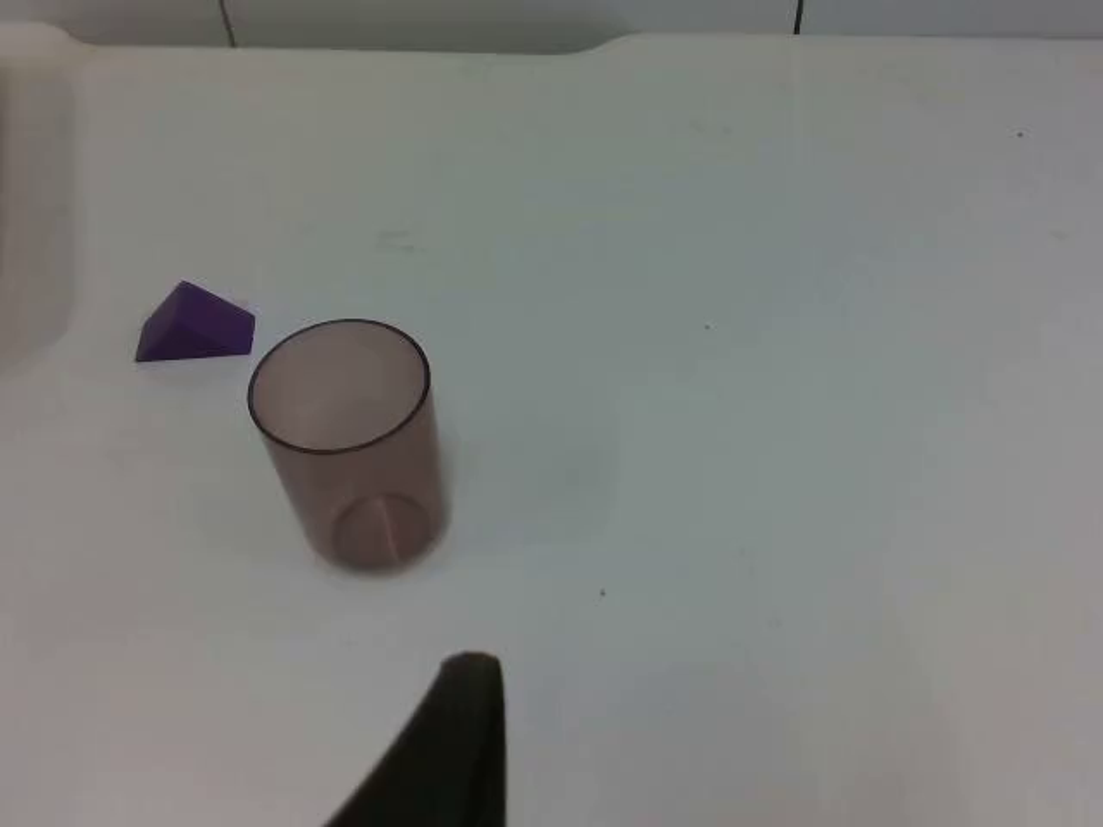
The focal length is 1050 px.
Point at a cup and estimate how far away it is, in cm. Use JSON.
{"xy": [338, 395], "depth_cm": 44.3}
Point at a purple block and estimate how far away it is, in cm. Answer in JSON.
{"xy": [193, 326], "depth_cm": 53.0}
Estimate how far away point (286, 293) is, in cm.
57.6
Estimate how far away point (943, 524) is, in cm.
46.2
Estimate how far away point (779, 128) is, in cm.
66.1
